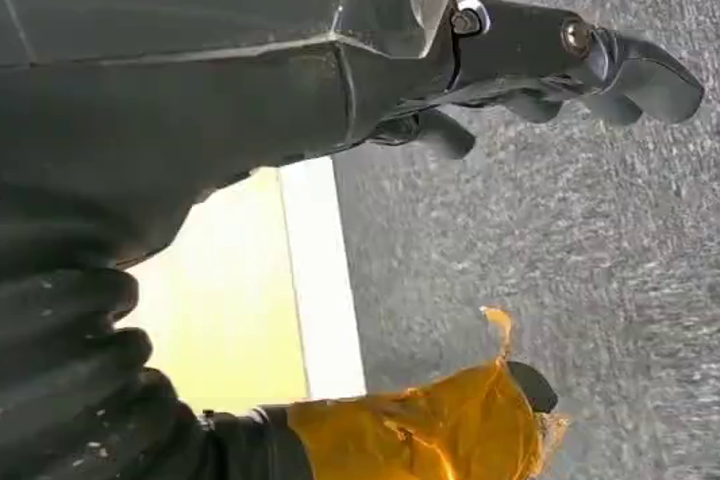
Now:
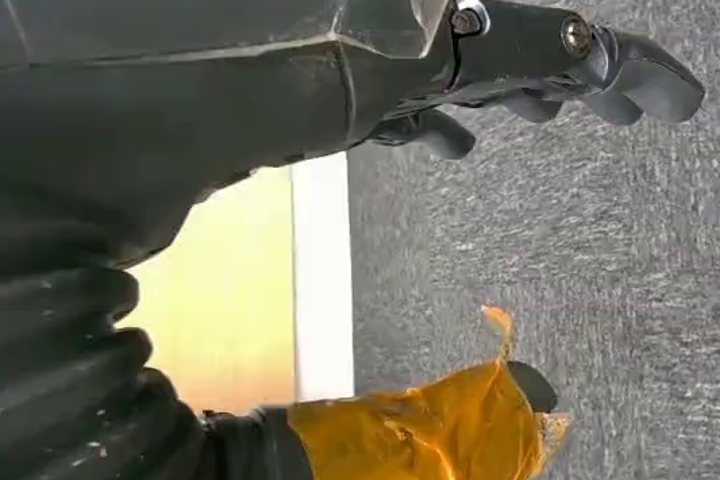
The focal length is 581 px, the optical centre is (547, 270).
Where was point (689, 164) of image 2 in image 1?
[666, 152]
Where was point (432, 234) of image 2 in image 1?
[429, 259]
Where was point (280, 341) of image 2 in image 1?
[291, 384]
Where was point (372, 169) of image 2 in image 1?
[363, 203]
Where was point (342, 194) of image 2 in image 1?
[336, 231]
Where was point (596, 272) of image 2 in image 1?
[591, 270]
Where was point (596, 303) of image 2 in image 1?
[595, 301]
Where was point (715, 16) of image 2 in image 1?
[671, 7]
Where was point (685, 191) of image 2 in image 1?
[666, 179]
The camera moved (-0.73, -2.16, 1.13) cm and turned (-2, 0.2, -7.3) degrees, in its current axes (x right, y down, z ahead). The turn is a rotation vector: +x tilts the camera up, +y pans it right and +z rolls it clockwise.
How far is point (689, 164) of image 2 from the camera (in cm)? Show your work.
In image 1: (666, 152)
Lens distortion: small
Corrected for the turn = (666, 152) rotated by (2, -0.2, 7.3) degrees = (680, 147)
Shift in y = 147 − 164 = -17 px
Pixels from centre = 147 − 270 = -123 px
Depth = (focal length × move down − pixels from centre × move ahead) ÷ shift = (581 × (-2.16) − (-123) × 1.13) ÷ (-17) = (-1254.96 − (-138.99)) ÷ (-17) = -1115.97 ÷ (-17) = 65.6 cm
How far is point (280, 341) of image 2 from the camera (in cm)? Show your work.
In image 1: (291, 384)
Lens distortion: small
Corrected for the turn = (291, 384) rotated by (2, -0.2, 7.3) degrees = (279, 330)
Shift in y = 330 − 341 = -11 px
Pixels from centre = 330 − 270 = 60 px
Depth = (focal length × move down − pixels from centre × move ahead) ÷ shift = (581 × (-2.16) − 60 × 1.13) ÷ (-11) = (-1254.96 − 67.8) ÷ (-11) = -1322.76 ÷ (-11) = 120.3 cm
